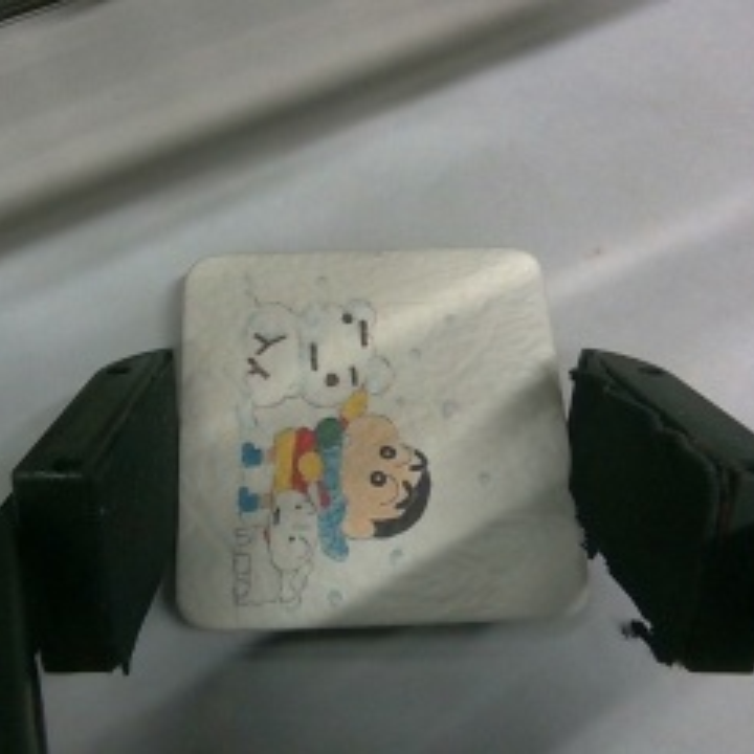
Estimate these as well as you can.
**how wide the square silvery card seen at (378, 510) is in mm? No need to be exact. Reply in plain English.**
Roughly 51 millimetres.

